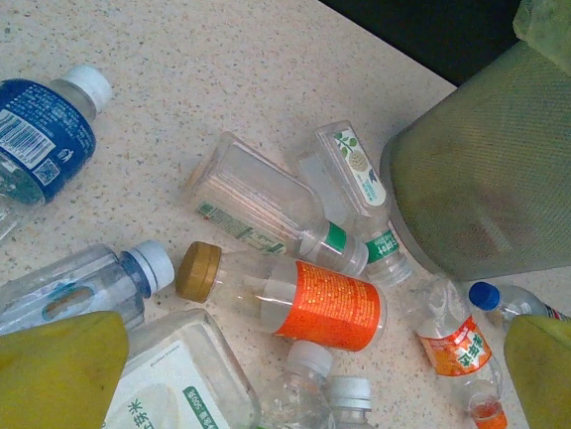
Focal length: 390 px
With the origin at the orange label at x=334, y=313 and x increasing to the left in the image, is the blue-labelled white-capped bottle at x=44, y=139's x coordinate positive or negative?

Positive

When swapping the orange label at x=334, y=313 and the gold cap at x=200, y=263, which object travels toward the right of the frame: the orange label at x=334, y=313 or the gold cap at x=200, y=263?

The gold cap

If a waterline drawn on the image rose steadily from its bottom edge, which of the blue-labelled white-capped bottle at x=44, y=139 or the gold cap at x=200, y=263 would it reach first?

The gold cap

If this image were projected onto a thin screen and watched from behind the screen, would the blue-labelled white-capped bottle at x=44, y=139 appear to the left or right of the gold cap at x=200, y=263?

Right

